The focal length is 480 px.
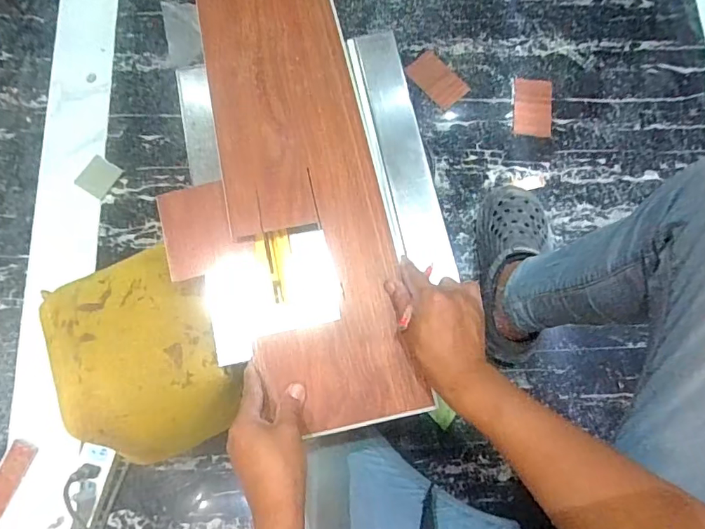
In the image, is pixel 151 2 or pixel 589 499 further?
pixel 151 2

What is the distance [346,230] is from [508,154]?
452 millimetres

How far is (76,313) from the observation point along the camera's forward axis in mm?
569

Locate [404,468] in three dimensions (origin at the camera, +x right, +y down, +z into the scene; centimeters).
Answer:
(6.5, 25.6, 59.7)

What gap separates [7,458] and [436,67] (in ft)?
3.20

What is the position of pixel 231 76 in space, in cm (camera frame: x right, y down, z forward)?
(-15.3, -23.9, 60.3)

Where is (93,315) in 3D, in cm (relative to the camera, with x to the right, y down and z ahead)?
(-30.7, 6.0, 56.3)

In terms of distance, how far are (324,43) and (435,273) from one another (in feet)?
1.10

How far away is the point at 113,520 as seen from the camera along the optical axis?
0.72m

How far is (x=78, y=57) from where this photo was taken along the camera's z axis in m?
0.89

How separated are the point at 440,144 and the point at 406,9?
0.940 ft

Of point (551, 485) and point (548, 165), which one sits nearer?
point (551, 485)

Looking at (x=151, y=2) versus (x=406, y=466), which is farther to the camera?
(x=151, y=2)

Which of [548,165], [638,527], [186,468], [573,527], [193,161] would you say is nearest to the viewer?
[638,527]

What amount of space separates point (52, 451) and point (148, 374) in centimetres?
34.8

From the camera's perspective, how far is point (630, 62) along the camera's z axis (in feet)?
2.90

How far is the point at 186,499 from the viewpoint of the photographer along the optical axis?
0.73 meters

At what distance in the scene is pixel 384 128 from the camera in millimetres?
598

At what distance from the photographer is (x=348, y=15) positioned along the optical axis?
921 mm

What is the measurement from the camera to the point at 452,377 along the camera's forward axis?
1.473ft

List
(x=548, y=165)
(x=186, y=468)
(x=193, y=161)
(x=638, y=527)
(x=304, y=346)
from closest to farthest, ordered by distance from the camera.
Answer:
(x=638, y=527) < (x=304, y=346) < (x=193, y=161) < (x=186, y=468) < (x=548, y=165)

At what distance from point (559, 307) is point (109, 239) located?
0.72 m

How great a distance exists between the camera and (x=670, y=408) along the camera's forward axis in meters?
0.38
